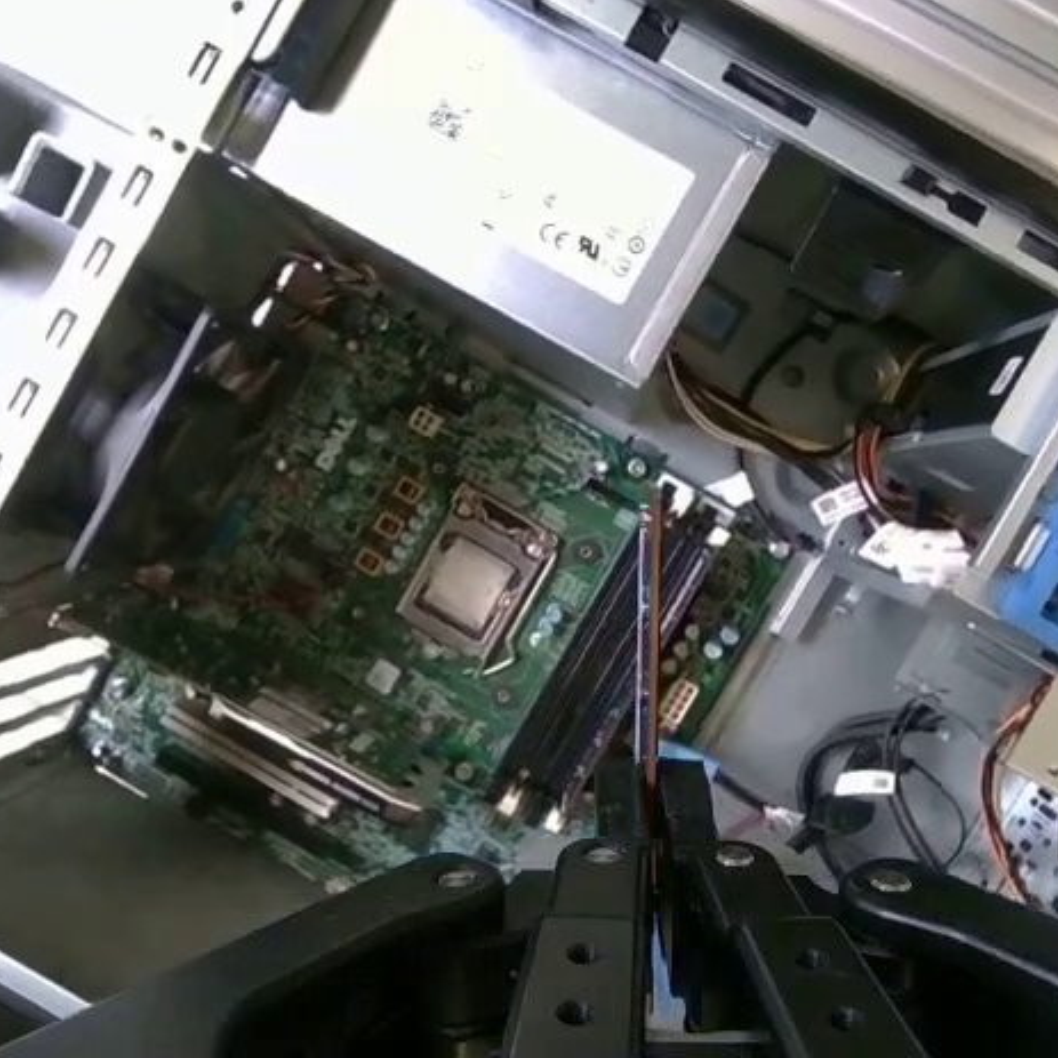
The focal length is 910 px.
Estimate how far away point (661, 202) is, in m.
0.26
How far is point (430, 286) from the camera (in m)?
0.30
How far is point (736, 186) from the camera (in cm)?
25.4
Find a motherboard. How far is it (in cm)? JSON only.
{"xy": [401, 613], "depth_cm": 40.2}
